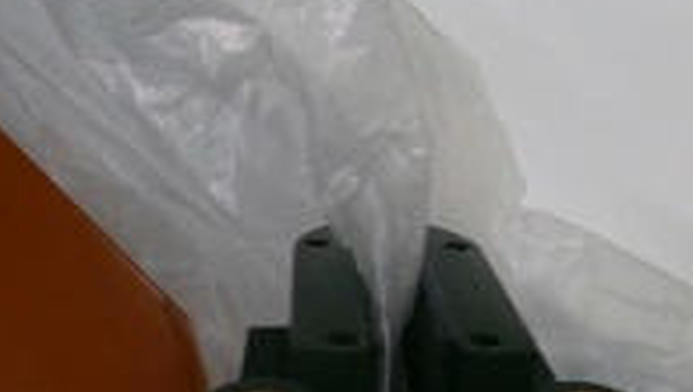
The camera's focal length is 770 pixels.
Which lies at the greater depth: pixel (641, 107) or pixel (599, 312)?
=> Farther: pixel (641, 107)
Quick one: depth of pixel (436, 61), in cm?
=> About 20.6 centimeters.
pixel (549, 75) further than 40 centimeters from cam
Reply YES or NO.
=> NO.
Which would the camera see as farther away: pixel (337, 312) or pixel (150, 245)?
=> Pixel (150, 245) is further.
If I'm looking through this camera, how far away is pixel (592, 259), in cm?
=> Estimated at 17.1 centimeters.
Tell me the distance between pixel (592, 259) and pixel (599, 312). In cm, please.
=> roughly 1.4 centimeters
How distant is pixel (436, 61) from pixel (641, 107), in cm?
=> It's about 5.3 centimeters.
